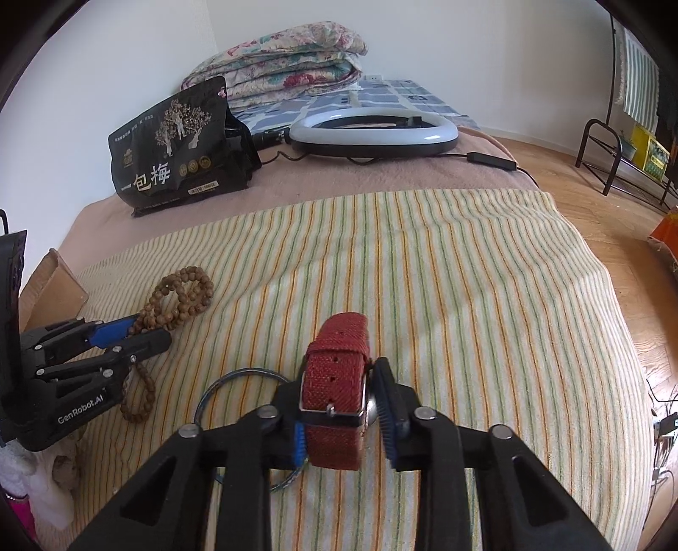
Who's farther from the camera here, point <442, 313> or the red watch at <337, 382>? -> Point <442, 313> is further.
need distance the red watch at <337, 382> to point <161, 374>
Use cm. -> 13.6 centimeters or so.
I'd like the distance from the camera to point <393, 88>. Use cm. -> About 77.5 centimeters from the camera.
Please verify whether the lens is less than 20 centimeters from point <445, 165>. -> No
